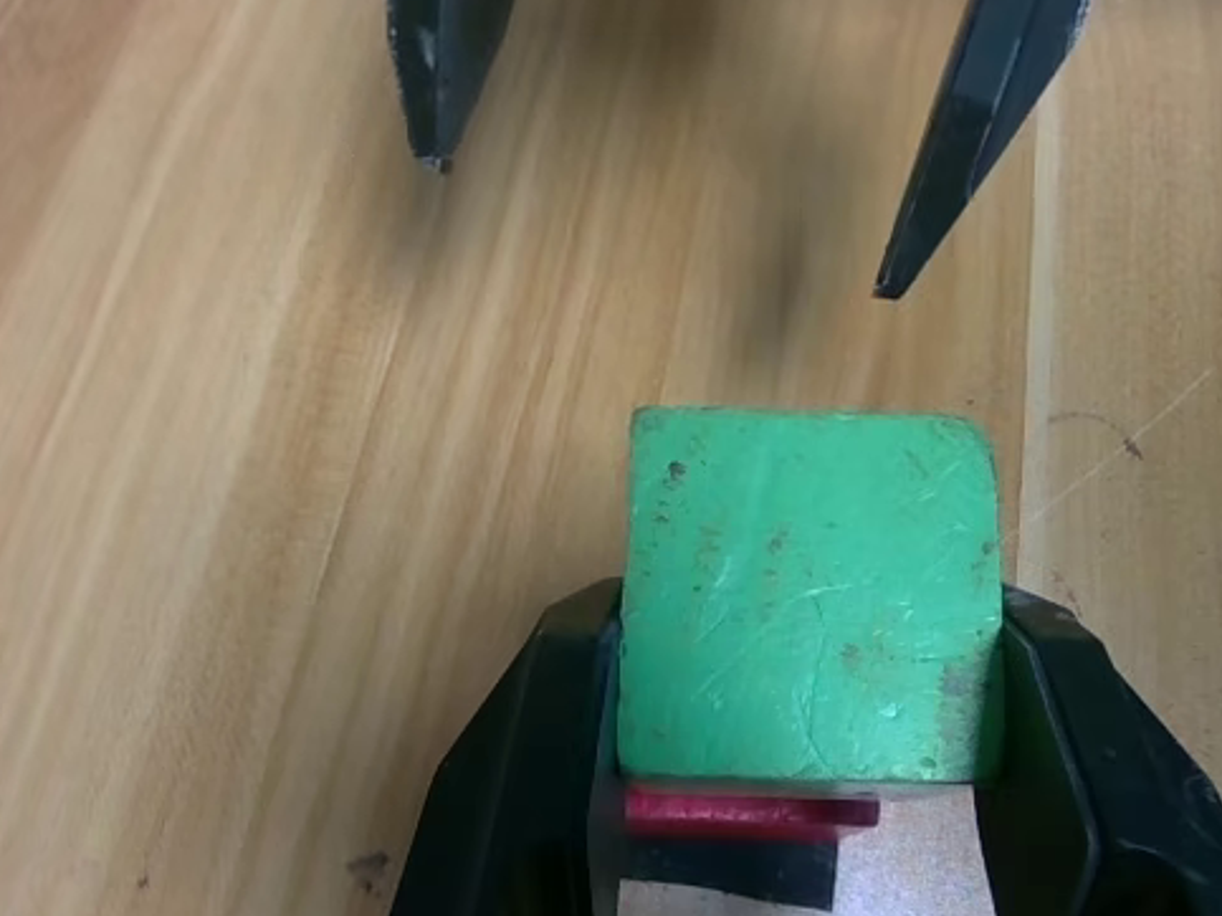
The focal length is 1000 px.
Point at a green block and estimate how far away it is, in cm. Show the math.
Location: (813, 575)
Edges: (623, 595), (999, 608)
Apparent size = √((999 - 623)² + (608 - 595)²) = 376 px
Physical size ≈ 4.0 cm
Depth = focal length · physical size / apparent size = 1000 · 4.0 / 376 = 10.6 cm
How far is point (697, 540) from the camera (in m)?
0.108
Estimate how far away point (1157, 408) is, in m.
0.222
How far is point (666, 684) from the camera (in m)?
0.104
